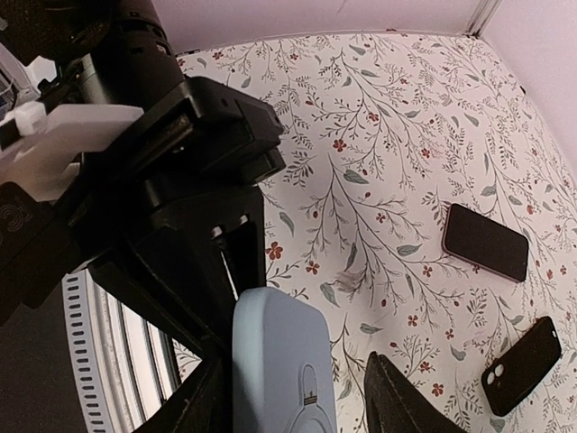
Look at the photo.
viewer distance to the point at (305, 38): 47 cm
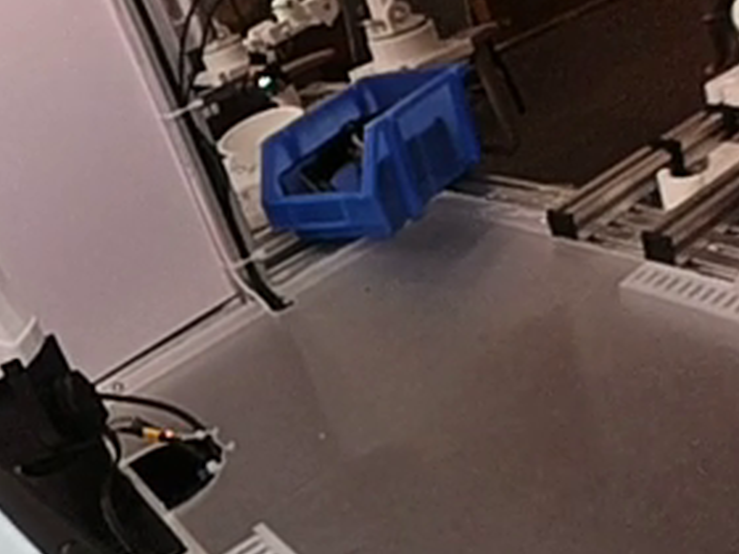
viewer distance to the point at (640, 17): 421 cm
